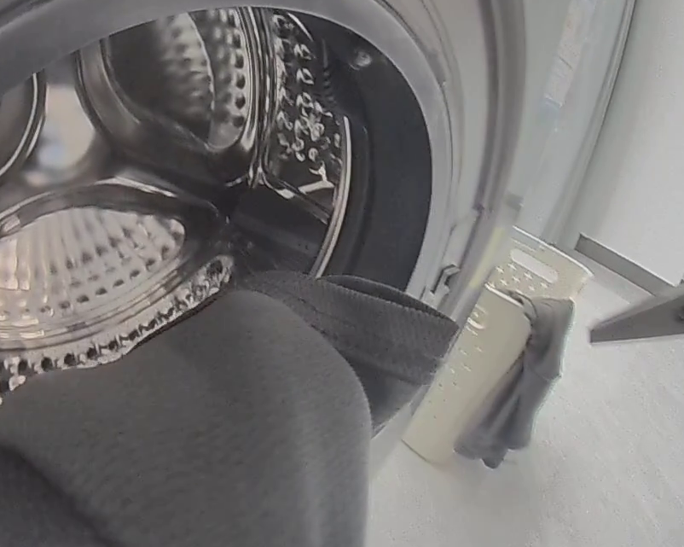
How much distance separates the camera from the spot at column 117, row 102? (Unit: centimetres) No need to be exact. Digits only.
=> 36
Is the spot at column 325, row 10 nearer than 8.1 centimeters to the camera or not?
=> no
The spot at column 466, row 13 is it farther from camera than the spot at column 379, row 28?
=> yes
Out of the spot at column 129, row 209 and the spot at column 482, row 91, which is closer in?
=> spot at column 482, row 91
